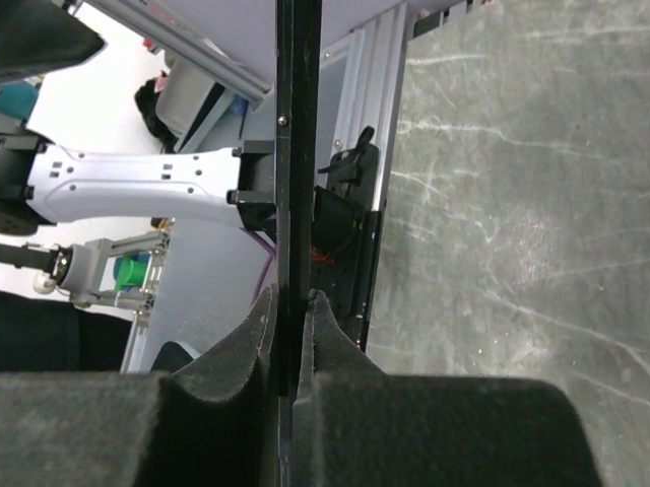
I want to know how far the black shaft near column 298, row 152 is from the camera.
9.9 cm
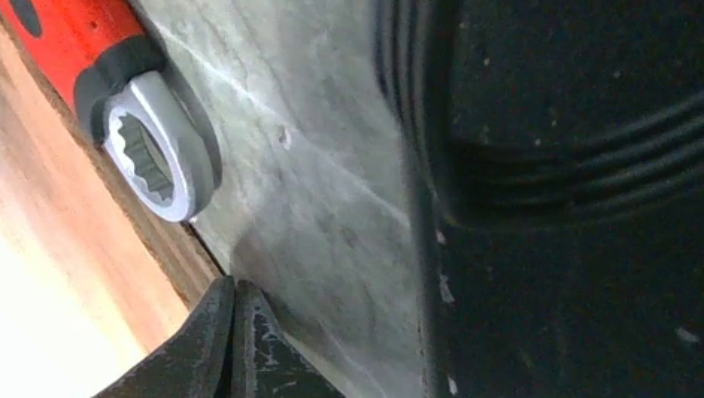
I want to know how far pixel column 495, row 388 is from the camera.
8.3 cm
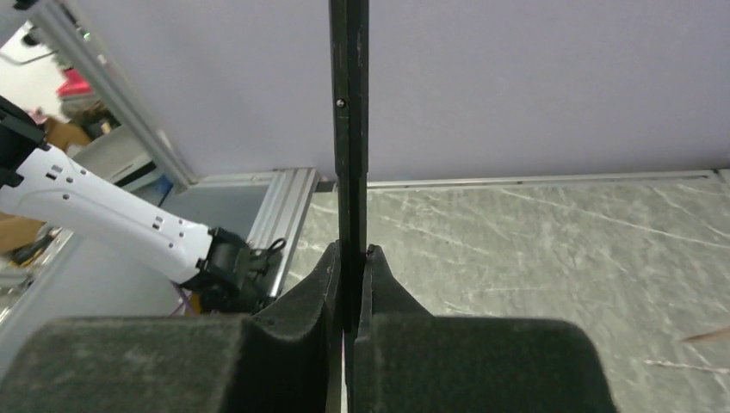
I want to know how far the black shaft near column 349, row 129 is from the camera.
9.9 cm
